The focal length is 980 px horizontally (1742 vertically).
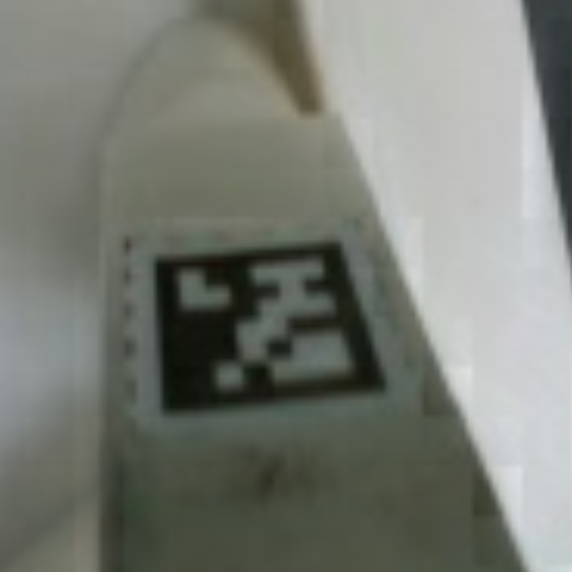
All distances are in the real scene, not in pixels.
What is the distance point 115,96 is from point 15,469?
39 mm

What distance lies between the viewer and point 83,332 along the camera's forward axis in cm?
15.9

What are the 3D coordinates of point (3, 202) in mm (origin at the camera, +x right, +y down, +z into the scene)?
(-45, -7, 153)

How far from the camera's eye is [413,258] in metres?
0.134

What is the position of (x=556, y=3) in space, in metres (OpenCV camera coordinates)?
(0.043, -0.026, 0.160)

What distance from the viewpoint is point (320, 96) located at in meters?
0.130

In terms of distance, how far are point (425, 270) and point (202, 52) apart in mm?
38

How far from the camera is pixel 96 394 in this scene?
0.528 feet

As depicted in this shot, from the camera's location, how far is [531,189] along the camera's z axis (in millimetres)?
134

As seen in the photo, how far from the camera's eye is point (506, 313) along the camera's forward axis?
0.449 ft

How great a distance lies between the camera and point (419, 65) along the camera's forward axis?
12.9cm

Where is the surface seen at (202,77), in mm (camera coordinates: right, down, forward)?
(-12, -17, 141)

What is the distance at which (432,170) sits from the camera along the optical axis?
0.132 meters

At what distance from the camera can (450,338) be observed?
0.448 feet
